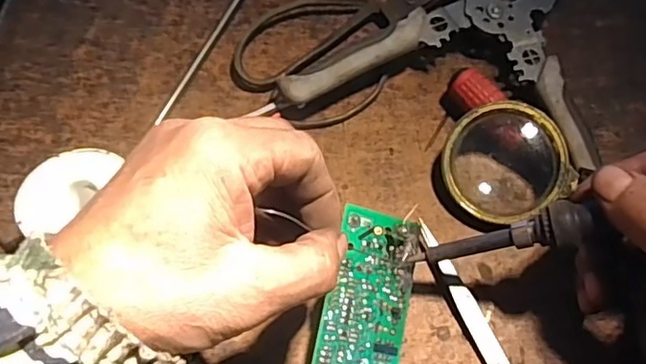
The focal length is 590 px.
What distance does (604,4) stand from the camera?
399 millimetres

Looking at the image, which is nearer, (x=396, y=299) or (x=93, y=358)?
(x=93, y=358)

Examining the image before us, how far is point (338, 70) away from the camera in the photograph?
346 mm

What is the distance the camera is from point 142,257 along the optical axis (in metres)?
0.208

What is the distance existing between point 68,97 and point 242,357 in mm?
196

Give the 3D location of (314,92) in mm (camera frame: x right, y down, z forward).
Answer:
(-4, -51, 344)

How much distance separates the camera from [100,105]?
14.75 inches

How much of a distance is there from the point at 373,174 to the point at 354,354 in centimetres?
11.0

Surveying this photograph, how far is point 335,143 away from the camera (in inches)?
13.90

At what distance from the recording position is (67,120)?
1.216 feet

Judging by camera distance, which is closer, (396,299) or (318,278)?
(318,278)

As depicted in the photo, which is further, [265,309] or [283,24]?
[283,24]

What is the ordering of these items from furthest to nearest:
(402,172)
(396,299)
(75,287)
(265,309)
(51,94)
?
(51,94) → (402,172) → (396,299) → (265,309) → (75,287)

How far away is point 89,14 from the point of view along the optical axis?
16.18 inches

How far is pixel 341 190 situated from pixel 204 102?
0.103 m

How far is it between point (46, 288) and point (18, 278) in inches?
0.57

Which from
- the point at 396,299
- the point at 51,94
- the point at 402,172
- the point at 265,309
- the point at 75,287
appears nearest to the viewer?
the point at 75,287

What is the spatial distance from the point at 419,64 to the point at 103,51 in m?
0.200

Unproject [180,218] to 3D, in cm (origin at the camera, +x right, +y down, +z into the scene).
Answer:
(-4.9, 1.3, 21.2)

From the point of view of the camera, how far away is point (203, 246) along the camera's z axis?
0.213m

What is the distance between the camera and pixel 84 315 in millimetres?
199

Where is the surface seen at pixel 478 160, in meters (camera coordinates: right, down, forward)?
(0.093, -0.013, 0.343)

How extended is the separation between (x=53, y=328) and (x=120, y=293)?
2.2 centimetres
